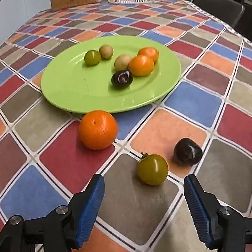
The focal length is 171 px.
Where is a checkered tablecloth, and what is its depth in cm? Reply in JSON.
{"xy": [118, 212], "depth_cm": 14.2}
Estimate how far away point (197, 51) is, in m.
0.33
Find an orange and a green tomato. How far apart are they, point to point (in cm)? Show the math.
Orange: at (98, 130), depth ≈ 15.6 cm
Green tomato: at (152, 169), depth ≈ 14.5 cm
Gap across the image ≈ 6.1 cm
Depth gap = 15.6 - 14.5 = 1.1 cm
Total distance = sqrt(gap across the image^2 + depth gap^2) = sqrt(6.1^2 + 1.1^2) = 6.2 cm
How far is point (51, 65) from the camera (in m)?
0.24
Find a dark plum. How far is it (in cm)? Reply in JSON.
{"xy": [187, 151], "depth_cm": 15.7}
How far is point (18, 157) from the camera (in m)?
0.17
